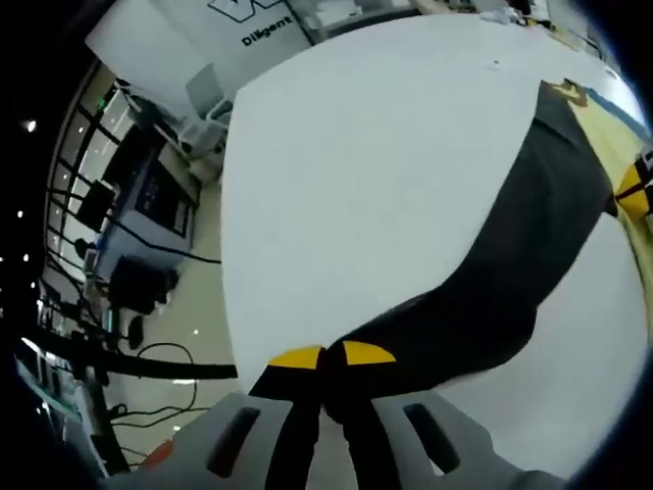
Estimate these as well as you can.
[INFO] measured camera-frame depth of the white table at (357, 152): 18.7 centimetres.
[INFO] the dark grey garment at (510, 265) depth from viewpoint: 8.7 centimetres.
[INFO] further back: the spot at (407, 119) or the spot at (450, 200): The spot at (407, 119).
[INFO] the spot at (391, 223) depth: 14.7 centimetres.
